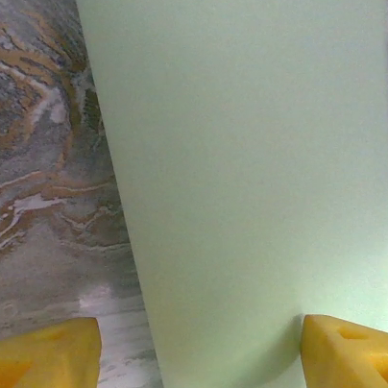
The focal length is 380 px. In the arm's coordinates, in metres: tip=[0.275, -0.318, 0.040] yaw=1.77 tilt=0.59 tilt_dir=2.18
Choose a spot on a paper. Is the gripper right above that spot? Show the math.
Paper: pixel (247, 156)
Spot straight below the gripper: (199, 337)
Gap right in the picture: about 0.008 m
Gap up in the picture: about 0.045 m
Picture right, in the arm's axes = (cos(yaw), sin(yaw)) = (cos(1.77), sin(1.77)) = (-0.198, 0.980)
Picture up, in the arm's axes = (-sin(yaw), cos(yaw)) = (-0.980, -0.198)
Move = gap right * picture right + gap up * picture up = 0.008 * (-0.198, 0.980) + 0.045 * (-0.980, -0.198) = (-0.046, -0.001) m
Goal = tip + move = (0.275, -0.318) + (-0.046, -0.001) = (0.229, -0.319) m
Distance to move = sqrt((-0.046)^2 + (-0.001)^2) = 0.046 m
Lined up (within 0.02 m)? 0.046 >= 0.02, so no
